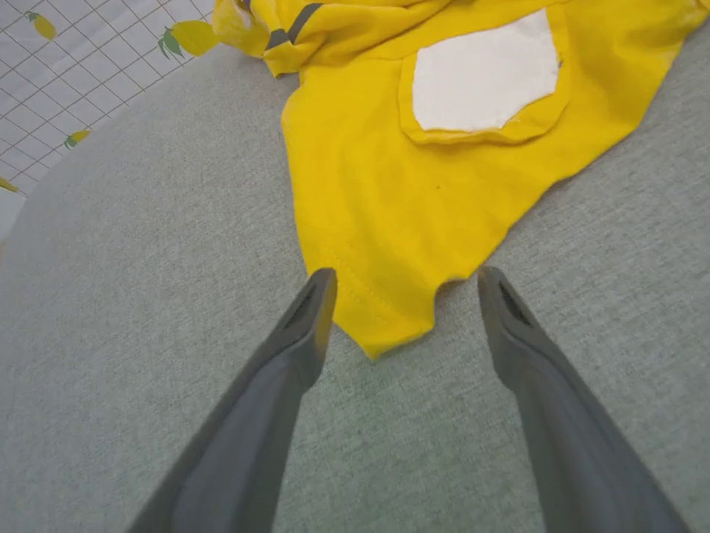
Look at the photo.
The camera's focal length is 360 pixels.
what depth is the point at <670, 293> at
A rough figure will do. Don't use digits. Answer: Ninety-seven millimetres
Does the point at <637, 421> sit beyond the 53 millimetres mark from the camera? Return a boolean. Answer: True
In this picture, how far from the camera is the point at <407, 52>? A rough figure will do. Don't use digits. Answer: One hundred seventy-three millimetres
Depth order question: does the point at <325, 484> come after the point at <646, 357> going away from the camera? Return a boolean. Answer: True
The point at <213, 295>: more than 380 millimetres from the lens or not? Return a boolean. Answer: False
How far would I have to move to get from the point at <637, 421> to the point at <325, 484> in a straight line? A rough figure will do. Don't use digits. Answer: Ninety-six millimetres
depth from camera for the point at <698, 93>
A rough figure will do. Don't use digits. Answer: One hundred eleven millimetres
